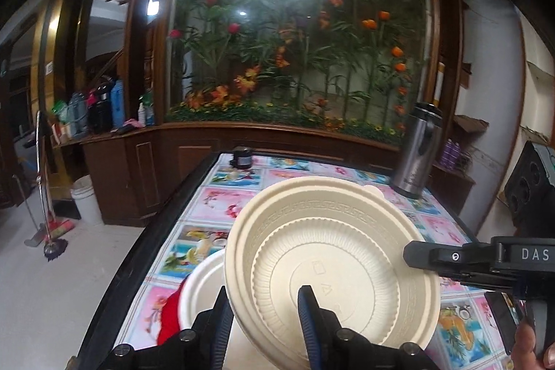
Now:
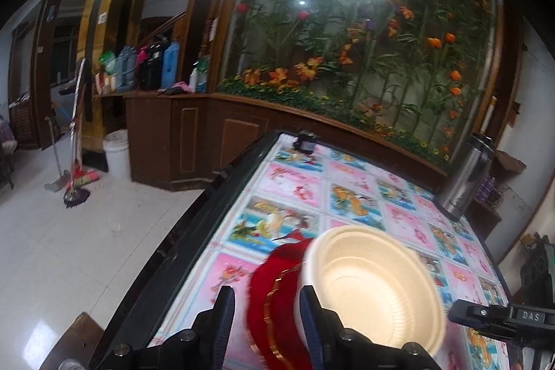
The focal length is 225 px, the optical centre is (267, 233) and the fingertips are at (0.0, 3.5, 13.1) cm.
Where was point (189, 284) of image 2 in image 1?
[128, 318]
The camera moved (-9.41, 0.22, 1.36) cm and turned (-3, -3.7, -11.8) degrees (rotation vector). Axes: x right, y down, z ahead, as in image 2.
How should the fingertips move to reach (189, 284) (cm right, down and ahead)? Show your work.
Match in image 1: (128, 318)
Lens distortion: too large to triangulate
Estimated depth ≈ 23.8 cm
Right of the camera ≈ -8.9 cm
Down from the camera ≈ 5.7 cm
From the fingertips = (right, down, depth) − fingertips = (-8.9, 5.7, 23.8) − (0.0, 3.5, 13.1) = (-8.9, 2.2, 10.7) cm
Between the fingers? no
